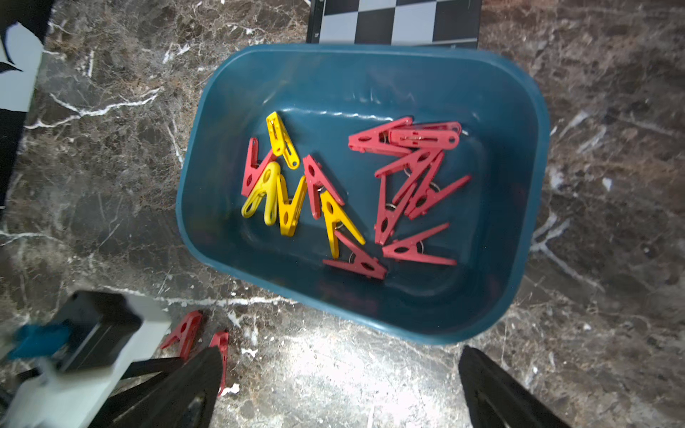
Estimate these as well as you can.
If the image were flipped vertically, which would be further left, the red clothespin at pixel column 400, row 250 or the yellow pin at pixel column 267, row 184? the yellow pin
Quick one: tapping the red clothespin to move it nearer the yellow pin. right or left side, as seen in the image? right
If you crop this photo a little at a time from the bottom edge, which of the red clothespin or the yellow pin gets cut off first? the red clothespin
